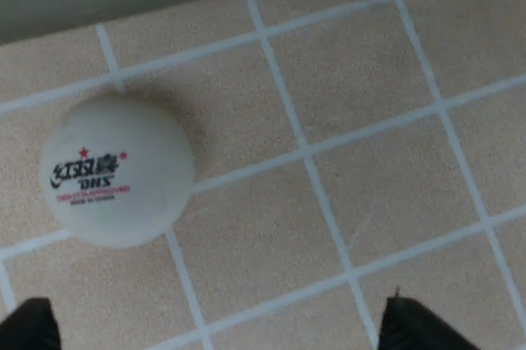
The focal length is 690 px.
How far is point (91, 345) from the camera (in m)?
0.195
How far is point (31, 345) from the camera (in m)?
0.098
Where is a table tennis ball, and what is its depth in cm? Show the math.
Pixel: (115, 164)
Edges: (71, 231), (164, 111)
Size in the image = √((164 - 71)² + (231 - 111)²) = 152 px
True size ≈ 3.8 cm
Distance from the camera = focal length · true size / size in the image = 690 · 3.8 / 152 = 17.2 cm
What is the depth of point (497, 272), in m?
0.219
